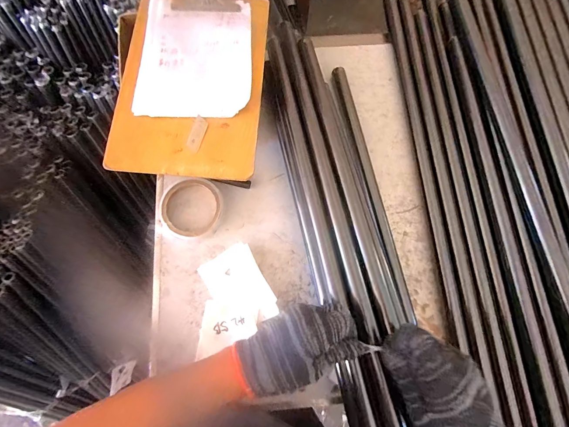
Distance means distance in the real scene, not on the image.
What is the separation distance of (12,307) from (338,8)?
5.479 feet

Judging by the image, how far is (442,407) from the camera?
267 mm

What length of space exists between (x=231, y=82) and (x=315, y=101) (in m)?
0.127

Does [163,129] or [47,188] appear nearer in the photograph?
[163,129]

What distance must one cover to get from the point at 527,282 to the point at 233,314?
0.417 meters

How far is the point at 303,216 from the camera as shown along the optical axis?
1.357 feet

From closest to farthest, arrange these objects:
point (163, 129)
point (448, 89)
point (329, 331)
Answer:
point (329, 331)
point (163, 129)
point (448, 89)

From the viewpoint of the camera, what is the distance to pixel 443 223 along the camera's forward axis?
48.0 centimetres

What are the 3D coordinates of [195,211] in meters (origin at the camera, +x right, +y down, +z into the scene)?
(-0.143, -0.004, 0.480)

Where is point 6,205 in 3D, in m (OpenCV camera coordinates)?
(-0.494, -0.015, 0.516)

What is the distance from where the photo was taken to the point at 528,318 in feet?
1.438

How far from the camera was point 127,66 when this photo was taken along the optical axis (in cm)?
39.8

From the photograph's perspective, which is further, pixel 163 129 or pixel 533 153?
pixel 533 153

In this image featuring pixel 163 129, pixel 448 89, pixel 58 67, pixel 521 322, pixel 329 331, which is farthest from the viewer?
pixel 58 67

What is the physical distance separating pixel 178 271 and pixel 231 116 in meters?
0.244

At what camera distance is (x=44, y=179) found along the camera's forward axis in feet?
1.774

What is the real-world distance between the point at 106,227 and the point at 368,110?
0.610 m

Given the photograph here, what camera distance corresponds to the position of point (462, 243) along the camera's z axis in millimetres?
476

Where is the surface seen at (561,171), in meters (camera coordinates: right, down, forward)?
(0.412, -0.064, 0.470)

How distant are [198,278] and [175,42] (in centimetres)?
34.3

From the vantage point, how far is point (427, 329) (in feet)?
1.524

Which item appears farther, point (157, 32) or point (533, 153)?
point (533, 153)

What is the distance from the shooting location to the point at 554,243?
17.63 inches
